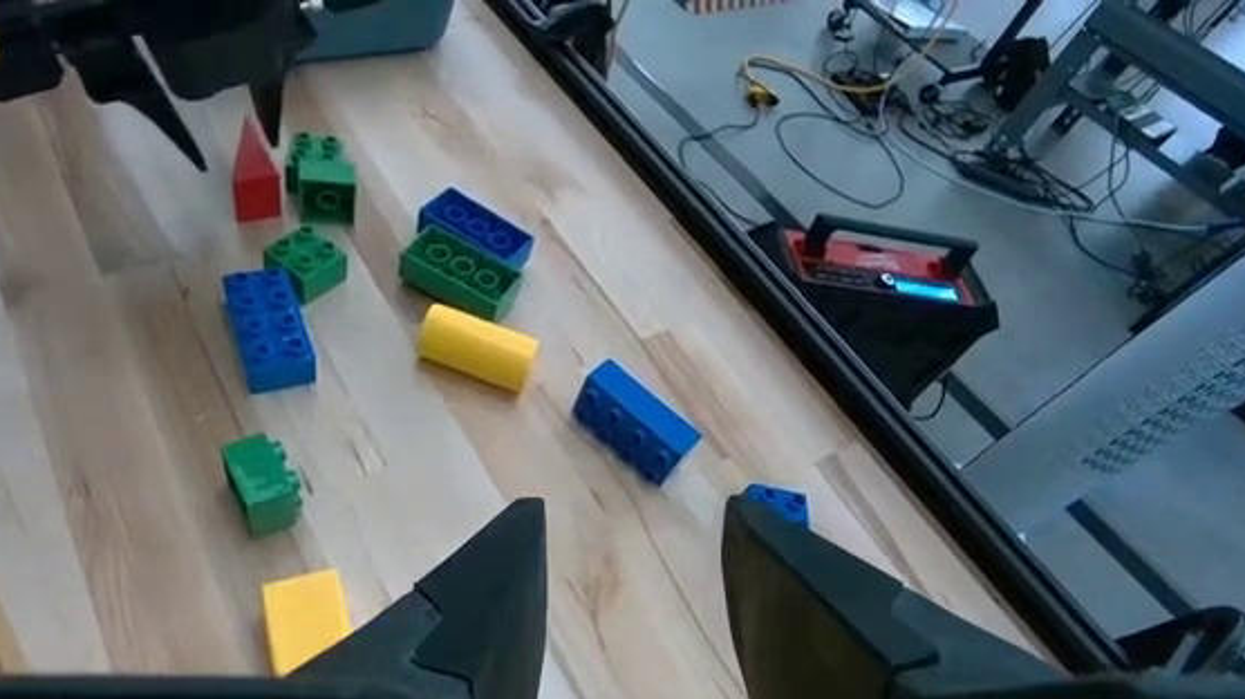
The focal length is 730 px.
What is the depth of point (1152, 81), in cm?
271.6
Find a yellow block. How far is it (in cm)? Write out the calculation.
Pixel: (464, 343)
Endpoints: (421, 328), (528, 366)
Span in the image = sqrt((528 - 421)^2 + (366 - 328)^2) = 114 px
Actual span ≈ 5.9 cm
Distance from the camera = focal length * actual span / span in the image = 730 * 5.9 / 114 = 37.8 cm
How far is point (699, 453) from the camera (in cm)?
40.8
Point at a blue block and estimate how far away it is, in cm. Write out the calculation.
Pixel: (623, 413)
Endpoints: (586, 382), (678, 460)
Span in the image = sqrt((678 - 586)^2 + (460 - 382)^2) = 121 px
Actual span ≈ 6.2 cm
Distance from the camera = focal length * actual span / span in the image = 730 * 6.2 / 121 = 37.4 cm
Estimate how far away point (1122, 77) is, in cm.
274.3
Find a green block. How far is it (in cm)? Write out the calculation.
Pixel: (453, 272)
Endpoints: (408, 247), (509, 304)
Span in the image = sqrt((509 - 408)^2 + (304 - 247)^2) = 116 px
Actual span ≈ 7.0 cm
Distance from the camera = focal length * actual span / span in the image = 730 * 7.0 / 116 = 44.1 cm
